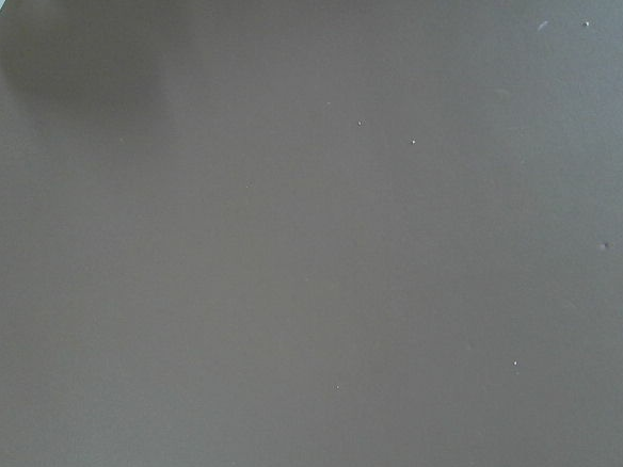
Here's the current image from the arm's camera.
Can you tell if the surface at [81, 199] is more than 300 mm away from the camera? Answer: Yes
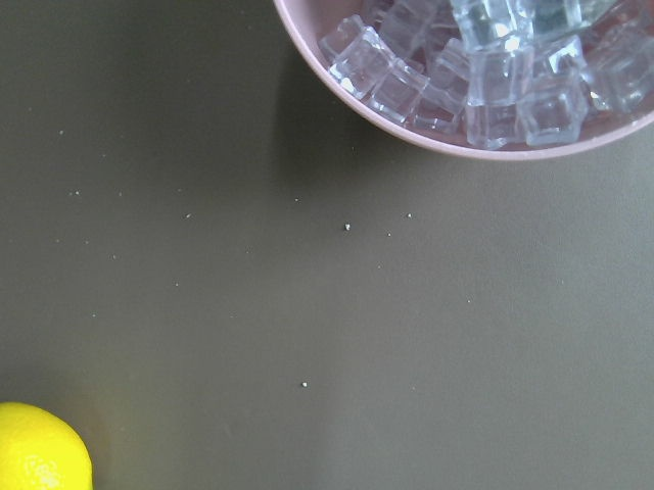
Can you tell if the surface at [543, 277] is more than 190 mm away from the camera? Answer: Yes
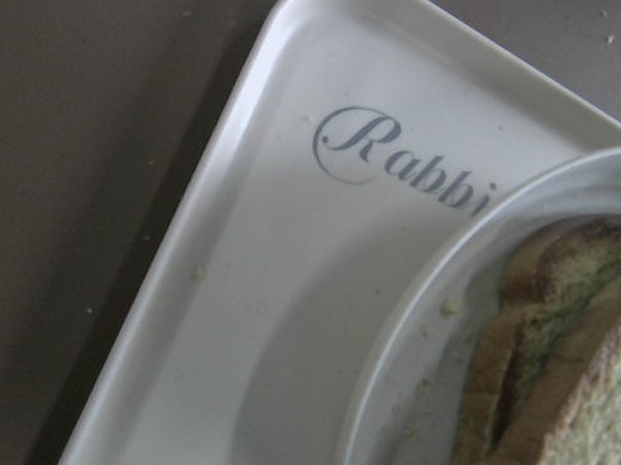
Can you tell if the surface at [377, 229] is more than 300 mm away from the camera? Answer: No
